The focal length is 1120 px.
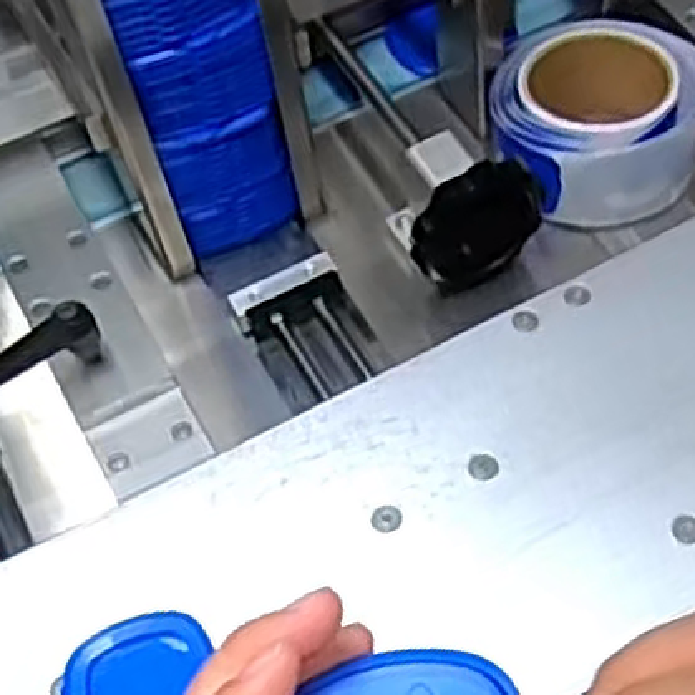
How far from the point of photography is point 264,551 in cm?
49.0

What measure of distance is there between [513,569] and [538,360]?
10.8 cm

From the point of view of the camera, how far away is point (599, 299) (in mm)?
546

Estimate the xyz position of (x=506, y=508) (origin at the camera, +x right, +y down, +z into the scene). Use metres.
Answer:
(0.071, 0.071, 0.489)

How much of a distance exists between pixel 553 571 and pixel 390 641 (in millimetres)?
76

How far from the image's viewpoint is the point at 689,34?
637mm

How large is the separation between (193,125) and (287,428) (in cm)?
15.8

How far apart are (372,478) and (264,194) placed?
0.646 ft

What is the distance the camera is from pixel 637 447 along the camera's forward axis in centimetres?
49.8

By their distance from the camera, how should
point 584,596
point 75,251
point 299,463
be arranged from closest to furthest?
point 584,596 < point 299,463 < point 75,251

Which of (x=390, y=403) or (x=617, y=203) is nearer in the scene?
(x=390, y=403)

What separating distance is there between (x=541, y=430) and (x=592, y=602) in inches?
3.45

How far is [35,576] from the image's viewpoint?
1.608 feet

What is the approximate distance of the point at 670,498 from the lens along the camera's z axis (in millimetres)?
481

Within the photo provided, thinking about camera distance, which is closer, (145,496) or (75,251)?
(145,496)

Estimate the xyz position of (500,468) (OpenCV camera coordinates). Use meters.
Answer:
(0.069, 0.055, 0.499)

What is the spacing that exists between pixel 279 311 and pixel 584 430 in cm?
18.3

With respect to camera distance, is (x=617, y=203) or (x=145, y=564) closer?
(x=145, y=564)

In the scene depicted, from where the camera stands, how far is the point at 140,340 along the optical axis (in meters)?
0.56

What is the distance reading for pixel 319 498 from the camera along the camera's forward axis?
50.0cm

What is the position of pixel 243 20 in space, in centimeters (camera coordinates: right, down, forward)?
(-4.6, -14.9, 53.9)

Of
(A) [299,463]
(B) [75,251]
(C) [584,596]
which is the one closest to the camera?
(C) [584,596]

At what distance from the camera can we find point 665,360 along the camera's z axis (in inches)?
20.63
